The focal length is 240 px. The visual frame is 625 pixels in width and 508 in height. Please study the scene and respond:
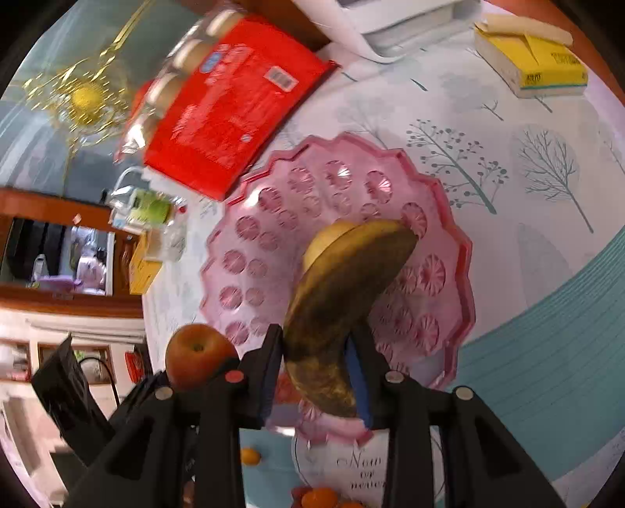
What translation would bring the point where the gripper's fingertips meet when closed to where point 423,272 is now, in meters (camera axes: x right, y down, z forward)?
(0.080, -0.034, 0.035)

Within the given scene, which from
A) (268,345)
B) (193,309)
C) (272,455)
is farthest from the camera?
(193,309)

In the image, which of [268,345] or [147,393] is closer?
[268,345]

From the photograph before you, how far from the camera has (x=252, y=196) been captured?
0.251m

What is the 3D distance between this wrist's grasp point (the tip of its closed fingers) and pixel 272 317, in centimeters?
15.1

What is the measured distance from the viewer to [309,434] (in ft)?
0.548

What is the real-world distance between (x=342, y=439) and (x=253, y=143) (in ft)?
1.193

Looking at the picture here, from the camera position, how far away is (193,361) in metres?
0.153

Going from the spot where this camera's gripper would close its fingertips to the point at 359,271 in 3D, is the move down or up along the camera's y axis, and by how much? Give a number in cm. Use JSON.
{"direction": "up", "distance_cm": 3.5}

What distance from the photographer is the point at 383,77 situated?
23.4cm

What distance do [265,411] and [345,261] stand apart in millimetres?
71

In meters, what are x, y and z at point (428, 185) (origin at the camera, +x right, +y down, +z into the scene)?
(0.077, -0.056, 0.140)

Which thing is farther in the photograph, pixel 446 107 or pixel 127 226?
pixel 127 226

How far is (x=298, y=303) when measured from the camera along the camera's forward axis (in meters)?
0.112

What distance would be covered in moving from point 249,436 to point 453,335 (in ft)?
1.108

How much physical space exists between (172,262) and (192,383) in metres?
0.394

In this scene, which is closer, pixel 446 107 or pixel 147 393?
pixel 147 393

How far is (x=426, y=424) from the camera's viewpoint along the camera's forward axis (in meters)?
0.054

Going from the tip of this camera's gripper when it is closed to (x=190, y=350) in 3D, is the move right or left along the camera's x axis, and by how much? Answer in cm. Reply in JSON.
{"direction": "left", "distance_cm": 9.6}

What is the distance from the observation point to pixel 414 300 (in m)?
0.174

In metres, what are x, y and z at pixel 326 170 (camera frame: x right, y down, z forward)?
(0.013, -0.093, 0.214)

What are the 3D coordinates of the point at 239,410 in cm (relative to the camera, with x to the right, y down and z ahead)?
(-2.5, 4.7, 6.7)

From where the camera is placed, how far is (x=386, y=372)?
0.080m

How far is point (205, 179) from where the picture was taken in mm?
317

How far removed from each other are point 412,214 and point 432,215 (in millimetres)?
22

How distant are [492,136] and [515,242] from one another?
4.38 inches

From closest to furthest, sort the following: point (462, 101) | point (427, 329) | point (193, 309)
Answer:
1. point (427, 329)
2. point (462, 101)
3. point (193, 309)
